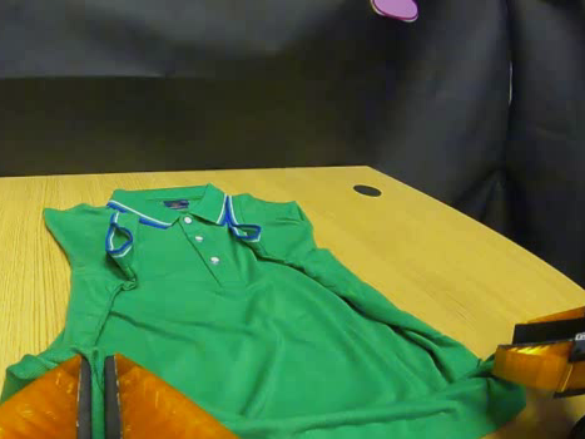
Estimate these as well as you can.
<question>how far the point at (390,193) from the green polo shirt at (257,330)
(Unit: cm) Reply in plain English.</question>
<answer>About 46.6 centimeters, straight-line.</answer>
<question>For this image, determine the depth of the green polo shirt at (257,330). (Unit: cm) Reply in plain English.</question>
<answer>Maybe 29.8 centimeters.</answer>
<question>Which is closest to the camera between the point at (400,105) and the point at (293,197)? Reply in plain English.</question>
<answer>The point at (293,197) is closer.</answer>
